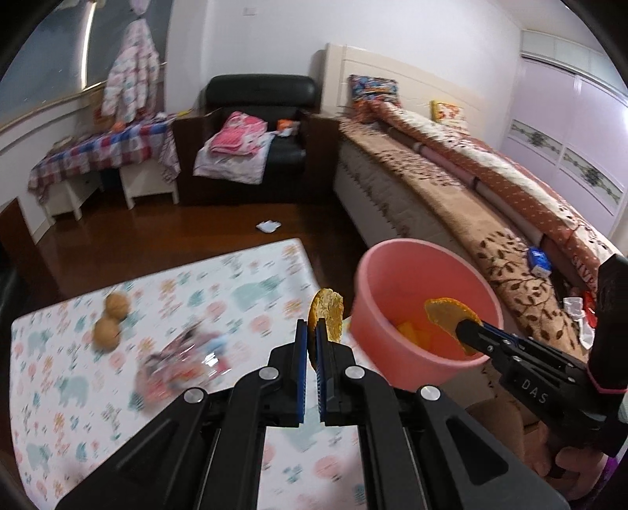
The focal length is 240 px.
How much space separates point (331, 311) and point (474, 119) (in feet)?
8.907

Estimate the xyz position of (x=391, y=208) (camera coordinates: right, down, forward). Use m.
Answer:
(0.288, -0.210, 0.833)

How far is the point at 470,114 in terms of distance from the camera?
1650mm

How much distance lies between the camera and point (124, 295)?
0.744 feet

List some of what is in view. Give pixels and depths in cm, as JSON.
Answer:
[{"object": "crumpled wrapper", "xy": [185, 359], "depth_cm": 17.3}, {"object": "orange peel", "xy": [450, 314], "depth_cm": 16.6}, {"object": "pink bin", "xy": [416, 353], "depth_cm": 21.1}]

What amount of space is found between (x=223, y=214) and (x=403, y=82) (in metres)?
1.725

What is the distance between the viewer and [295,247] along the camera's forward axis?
352 mm

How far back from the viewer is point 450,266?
361mm

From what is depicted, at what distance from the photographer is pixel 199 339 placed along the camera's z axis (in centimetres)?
18.9

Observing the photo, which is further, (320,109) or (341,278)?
(320,109)

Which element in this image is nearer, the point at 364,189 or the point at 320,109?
the point at 364,189

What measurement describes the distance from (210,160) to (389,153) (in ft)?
2.877

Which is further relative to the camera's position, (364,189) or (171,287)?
(364,189)

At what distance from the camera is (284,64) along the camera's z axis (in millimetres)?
1358

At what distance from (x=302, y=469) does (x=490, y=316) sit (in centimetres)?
31.5

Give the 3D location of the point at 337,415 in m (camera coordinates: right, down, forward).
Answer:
(0.008, 0.047, 0.065)

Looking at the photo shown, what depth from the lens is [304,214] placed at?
135.5 cm

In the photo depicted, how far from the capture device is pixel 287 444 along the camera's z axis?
0.564 feet
